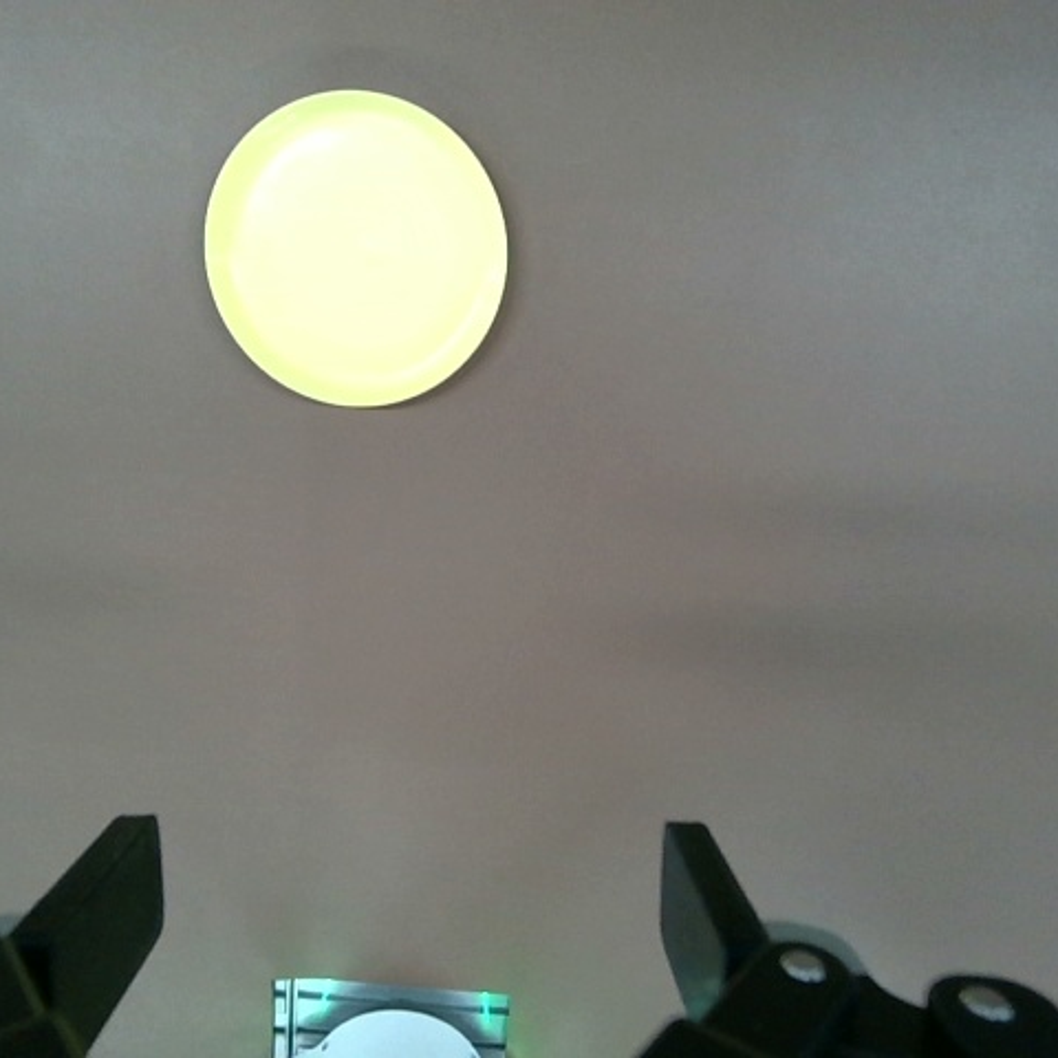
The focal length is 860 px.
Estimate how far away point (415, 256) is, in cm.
53.3
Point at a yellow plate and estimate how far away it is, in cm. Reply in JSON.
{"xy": [355, 225], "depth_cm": 52.8}
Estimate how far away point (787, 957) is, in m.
0.105
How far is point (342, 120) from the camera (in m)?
0.507
